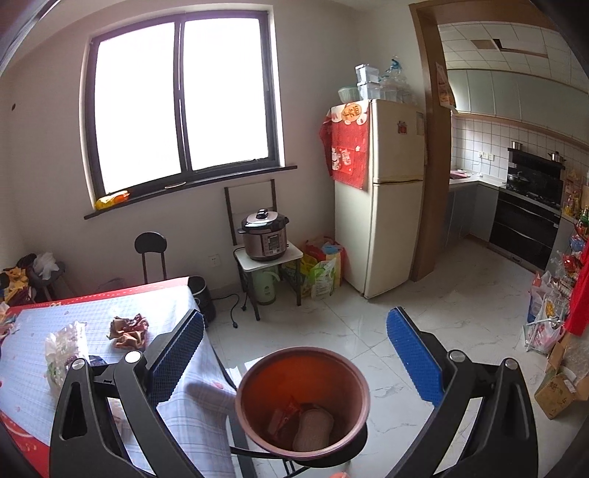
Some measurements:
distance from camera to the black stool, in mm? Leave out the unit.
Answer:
1074
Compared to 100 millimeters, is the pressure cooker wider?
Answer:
Yes
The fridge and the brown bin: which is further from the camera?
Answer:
fridge
